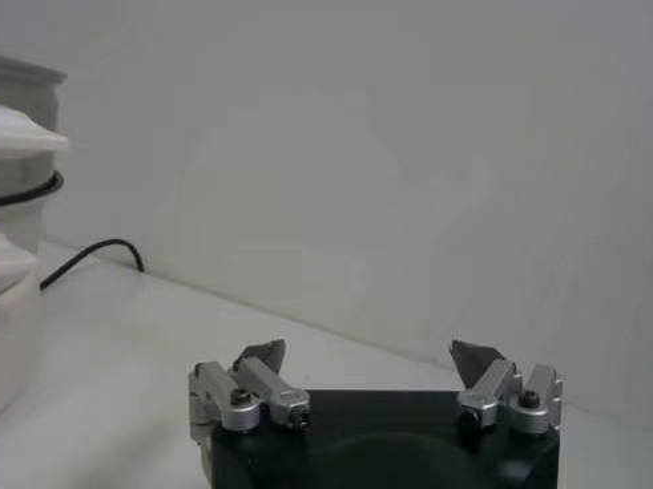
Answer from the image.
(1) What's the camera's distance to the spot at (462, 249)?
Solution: 44.8 cm
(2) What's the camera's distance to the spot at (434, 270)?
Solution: 46.1 cm
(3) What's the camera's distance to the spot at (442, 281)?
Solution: 46.1 cm
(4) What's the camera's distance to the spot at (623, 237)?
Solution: 39.9 cm
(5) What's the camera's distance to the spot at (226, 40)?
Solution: 48.6 cm
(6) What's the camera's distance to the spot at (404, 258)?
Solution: 46.9 cm
